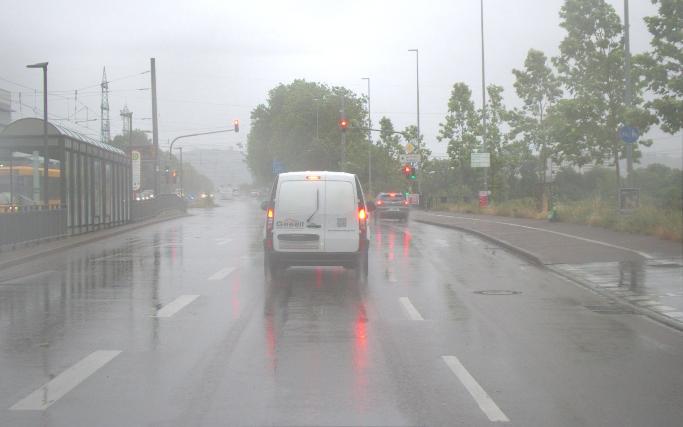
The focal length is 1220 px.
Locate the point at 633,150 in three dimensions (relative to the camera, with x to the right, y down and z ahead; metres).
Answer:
(10.57, -2.09, 43.75)

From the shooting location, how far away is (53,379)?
9.64m

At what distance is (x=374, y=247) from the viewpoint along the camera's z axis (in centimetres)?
1942

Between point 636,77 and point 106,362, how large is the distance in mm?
29068

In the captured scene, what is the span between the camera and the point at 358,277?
1948cm

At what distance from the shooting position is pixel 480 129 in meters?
69.7

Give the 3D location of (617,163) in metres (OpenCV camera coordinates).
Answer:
(10.16, -1.67, 44.57)

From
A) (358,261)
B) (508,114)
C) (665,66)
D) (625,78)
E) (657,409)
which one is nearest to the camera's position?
(657,409)

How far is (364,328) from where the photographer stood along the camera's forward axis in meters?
19.3

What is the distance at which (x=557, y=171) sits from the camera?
5637 centimetres

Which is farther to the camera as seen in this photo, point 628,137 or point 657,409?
point 628,137

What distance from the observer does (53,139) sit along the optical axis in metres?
33.5

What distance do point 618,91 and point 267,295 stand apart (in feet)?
89.5

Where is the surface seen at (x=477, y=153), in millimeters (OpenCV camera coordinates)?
(7922, -3166, 69699)

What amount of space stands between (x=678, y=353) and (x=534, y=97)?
152 ft

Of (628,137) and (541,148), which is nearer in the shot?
(628,137)

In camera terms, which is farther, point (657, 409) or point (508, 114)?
point (508, 114)

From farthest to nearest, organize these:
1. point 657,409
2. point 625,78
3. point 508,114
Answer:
point 508,114 > point 625,78 > point 657,409

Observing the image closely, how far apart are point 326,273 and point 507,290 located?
9.64ft

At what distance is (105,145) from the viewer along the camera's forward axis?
39.2 metres

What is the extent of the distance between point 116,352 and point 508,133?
199 ft

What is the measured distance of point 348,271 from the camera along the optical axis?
63.5 ft

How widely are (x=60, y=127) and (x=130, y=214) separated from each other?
41.5 ft
